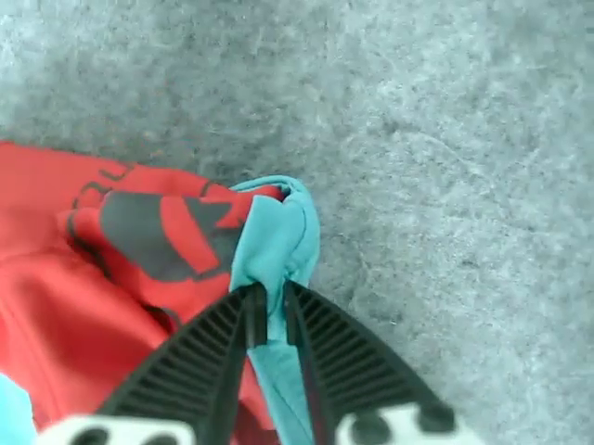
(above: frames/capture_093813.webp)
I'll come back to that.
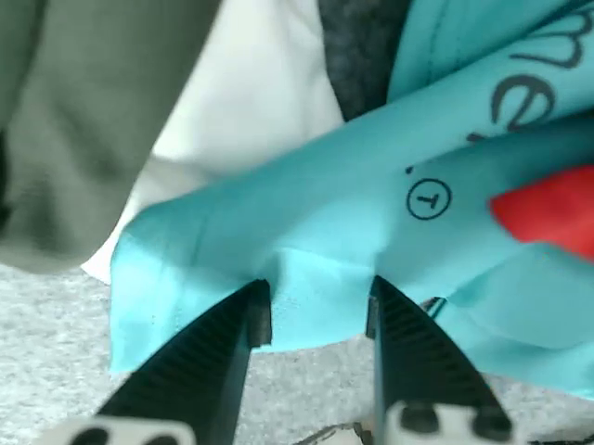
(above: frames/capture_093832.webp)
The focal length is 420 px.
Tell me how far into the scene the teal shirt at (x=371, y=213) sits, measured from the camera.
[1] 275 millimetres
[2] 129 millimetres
[2]
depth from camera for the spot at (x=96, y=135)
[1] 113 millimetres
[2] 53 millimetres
[1]
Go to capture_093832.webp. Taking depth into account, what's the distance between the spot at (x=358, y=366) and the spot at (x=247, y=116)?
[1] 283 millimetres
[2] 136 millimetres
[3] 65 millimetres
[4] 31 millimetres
[2]
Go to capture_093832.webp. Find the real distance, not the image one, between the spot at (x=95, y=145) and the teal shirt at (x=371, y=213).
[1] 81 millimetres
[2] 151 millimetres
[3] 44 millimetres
[1]
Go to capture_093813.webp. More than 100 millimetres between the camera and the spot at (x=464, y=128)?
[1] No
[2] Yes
[2]
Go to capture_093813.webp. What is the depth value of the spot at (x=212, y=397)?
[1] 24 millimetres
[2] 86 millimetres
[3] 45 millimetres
[2]
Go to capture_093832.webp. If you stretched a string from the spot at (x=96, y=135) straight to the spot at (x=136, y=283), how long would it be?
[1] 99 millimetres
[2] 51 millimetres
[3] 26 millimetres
[2]
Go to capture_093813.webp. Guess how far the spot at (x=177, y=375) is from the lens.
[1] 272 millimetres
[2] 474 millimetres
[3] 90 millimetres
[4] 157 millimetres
[3]
